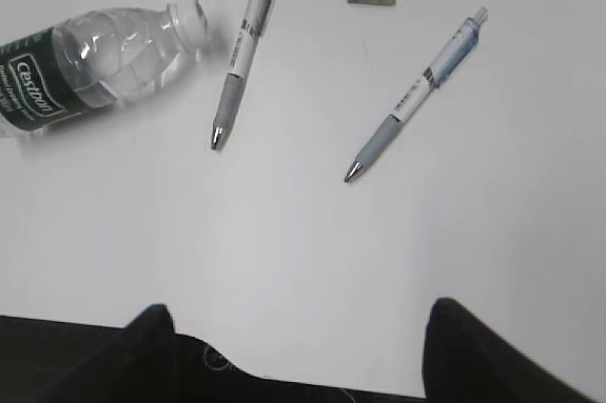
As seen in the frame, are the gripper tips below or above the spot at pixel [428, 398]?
above
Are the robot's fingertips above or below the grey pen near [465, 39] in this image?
below
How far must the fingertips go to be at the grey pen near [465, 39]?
29.0 cm
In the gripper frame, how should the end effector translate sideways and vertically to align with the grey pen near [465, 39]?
11.3 cm to the right / 4.8 cm up
